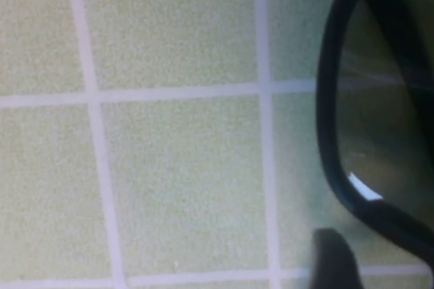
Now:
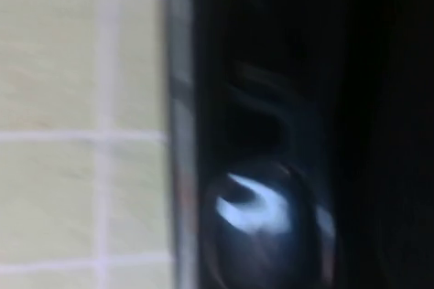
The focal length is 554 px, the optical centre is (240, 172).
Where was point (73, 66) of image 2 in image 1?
out of view
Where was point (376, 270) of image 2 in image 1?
on the gripper
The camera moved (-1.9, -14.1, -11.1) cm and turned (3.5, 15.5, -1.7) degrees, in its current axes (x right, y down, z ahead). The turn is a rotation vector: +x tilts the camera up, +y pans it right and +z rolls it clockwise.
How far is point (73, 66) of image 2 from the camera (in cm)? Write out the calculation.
In image 1: out of view, so can't triangulate
Estimated depth ≈ 17.5 cm
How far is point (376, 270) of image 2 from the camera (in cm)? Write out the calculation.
In image 1: it moves with the camera, so can't triangulate
Estimated depth ≈ 9.3 cm
